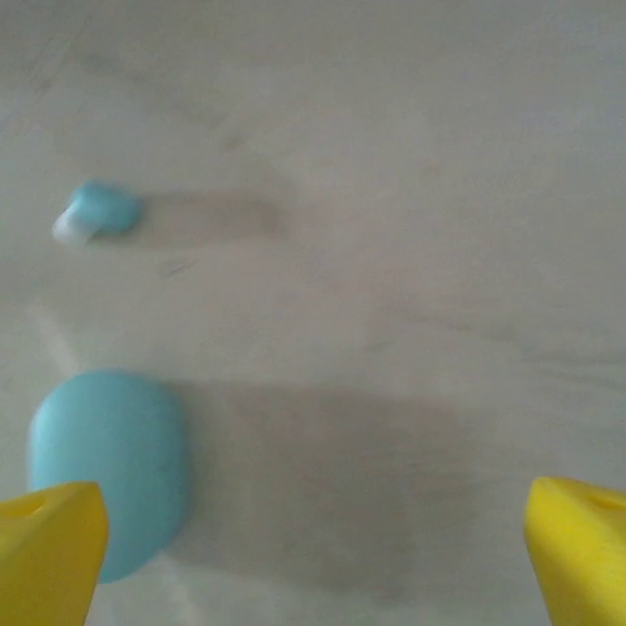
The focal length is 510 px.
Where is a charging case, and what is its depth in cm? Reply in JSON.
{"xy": [111, 464], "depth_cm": 14.7}
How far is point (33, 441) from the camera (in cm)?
15.3
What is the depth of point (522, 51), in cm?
18.0
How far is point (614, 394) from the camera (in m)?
0.160
